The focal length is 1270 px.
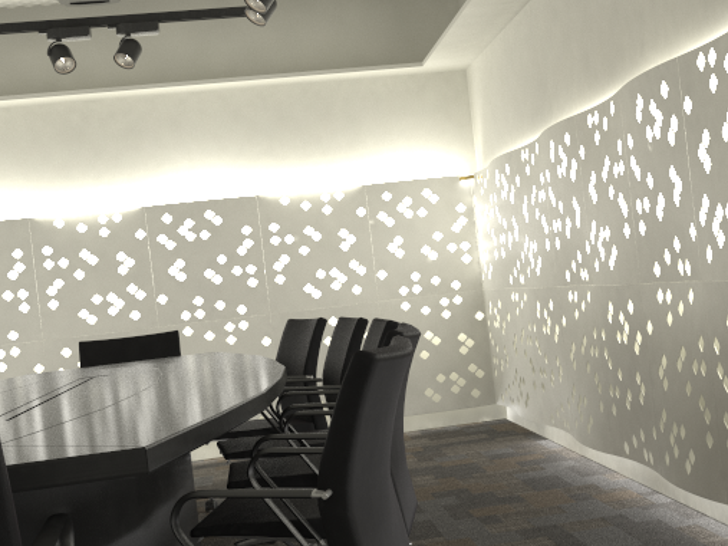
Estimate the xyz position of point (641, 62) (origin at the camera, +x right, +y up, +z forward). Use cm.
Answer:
(91, 70, 415)

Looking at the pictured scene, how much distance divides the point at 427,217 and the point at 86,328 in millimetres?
1921

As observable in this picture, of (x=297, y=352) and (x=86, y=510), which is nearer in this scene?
(x=86, y=510)

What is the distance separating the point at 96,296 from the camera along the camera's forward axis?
712 cm

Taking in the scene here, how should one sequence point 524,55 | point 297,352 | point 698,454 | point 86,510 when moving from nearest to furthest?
1. point 86,510
2. point 698,454
3. point 297,352
4. point 524,55

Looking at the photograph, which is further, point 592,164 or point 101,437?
point 592,164

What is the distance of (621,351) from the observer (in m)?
4.49

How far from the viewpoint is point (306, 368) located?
4775 mm

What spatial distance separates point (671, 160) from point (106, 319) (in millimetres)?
3990

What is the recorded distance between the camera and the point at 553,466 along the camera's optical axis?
535 cm

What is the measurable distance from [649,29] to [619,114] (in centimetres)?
32

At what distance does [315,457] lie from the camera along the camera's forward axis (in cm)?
364

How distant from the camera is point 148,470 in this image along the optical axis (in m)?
1.92

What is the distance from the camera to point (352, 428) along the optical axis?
2.00m

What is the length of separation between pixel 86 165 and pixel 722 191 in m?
4.53

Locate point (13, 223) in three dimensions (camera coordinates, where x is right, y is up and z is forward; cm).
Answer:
(-183, 26, 695)

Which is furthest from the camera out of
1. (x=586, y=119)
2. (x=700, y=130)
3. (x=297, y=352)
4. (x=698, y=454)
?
(x=297, y=352)

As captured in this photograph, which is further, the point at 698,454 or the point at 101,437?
the point at 698,454

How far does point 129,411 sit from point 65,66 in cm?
317

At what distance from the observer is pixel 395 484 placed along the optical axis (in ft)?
8.94

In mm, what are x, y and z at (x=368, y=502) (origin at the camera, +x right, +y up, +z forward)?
(8, -375, 2090)

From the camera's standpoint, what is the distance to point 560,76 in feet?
17.1

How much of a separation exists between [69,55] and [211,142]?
5.82 ft
